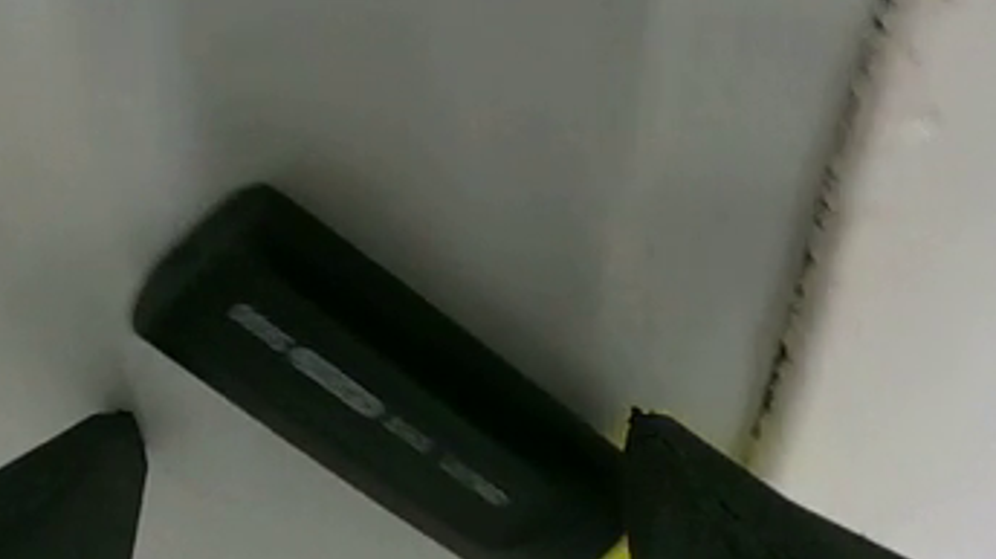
What left-right shift would put the TCP in line with the yellow highlighter @ (267, 305), in cm? Roughly is fine. 1 left
